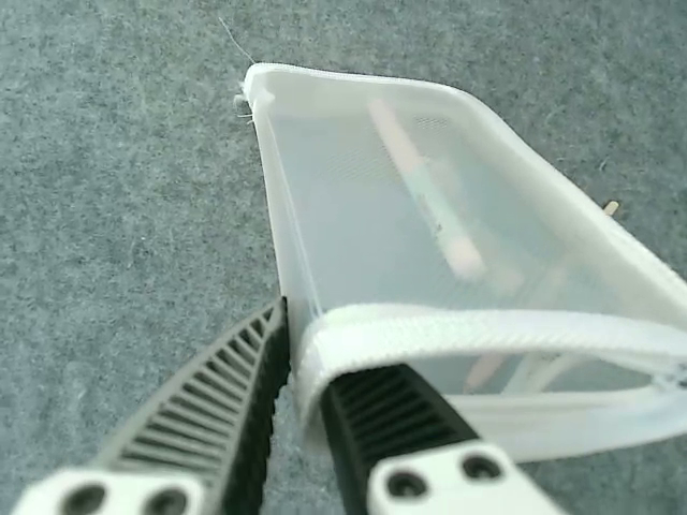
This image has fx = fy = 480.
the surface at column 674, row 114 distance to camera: 27 cm
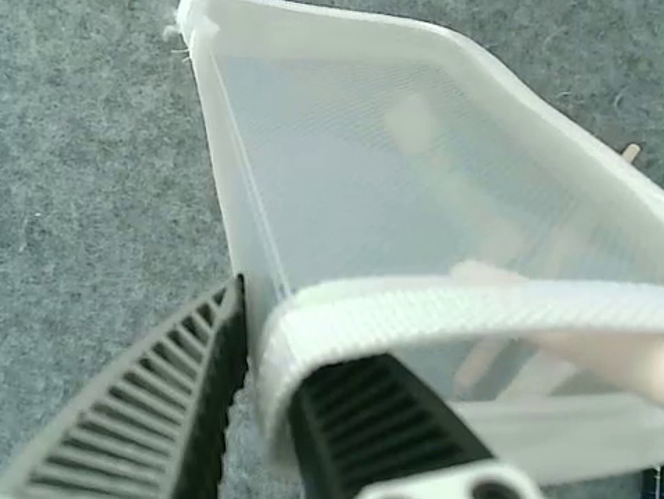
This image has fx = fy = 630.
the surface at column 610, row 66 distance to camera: 28 cm
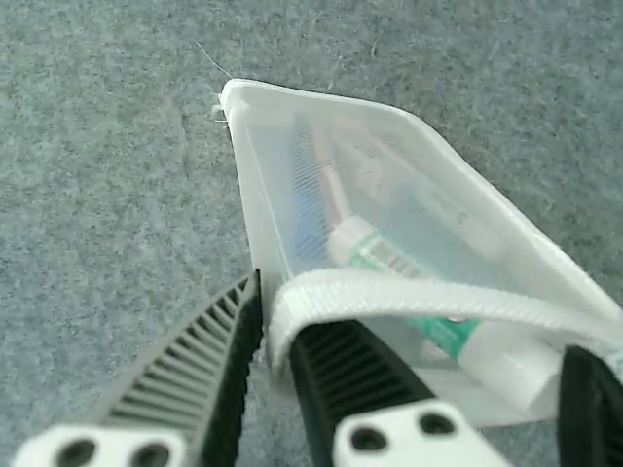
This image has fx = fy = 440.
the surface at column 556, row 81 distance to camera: 28 cm
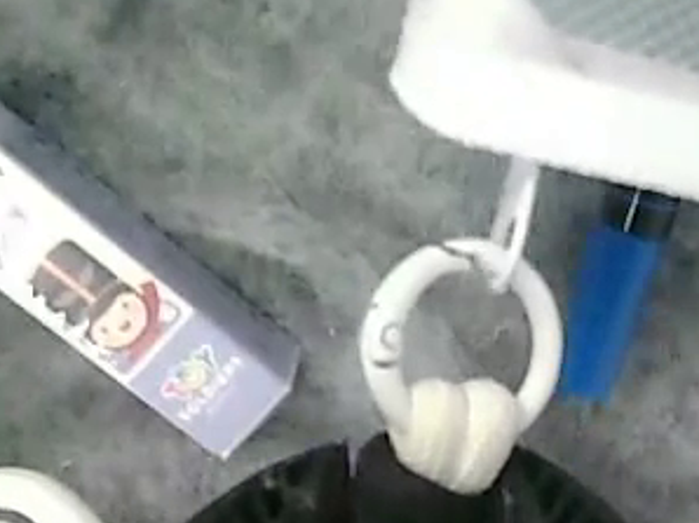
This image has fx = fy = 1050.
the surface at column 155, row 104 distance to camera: 15 cm
